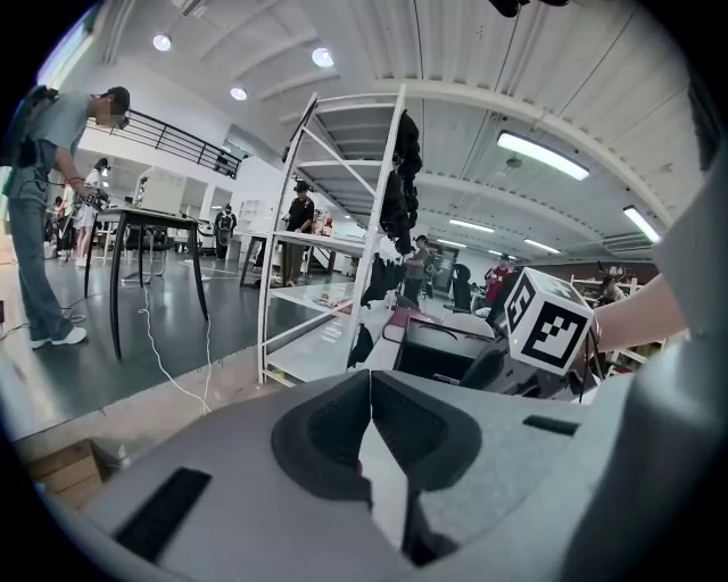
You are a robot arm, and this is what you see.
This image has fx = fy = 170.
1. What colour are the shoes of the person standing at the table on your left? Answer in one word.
White
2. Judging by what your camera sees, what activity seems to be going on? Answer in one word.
Training
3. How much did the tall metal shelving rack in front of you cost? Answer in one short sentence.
I can't tell the rack's price from the photo.
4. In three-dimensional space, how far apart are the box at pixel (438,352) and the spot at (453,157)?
310.1 centimeters
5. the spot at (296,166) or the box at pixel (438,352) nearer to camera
The box at pixel (438,352)
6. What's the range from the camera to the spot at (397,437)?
7.3 centimeters
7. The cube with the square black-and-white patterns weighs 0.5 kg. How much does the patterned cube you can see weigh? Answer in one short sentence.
The patterned cube weighs 0.5 kg.
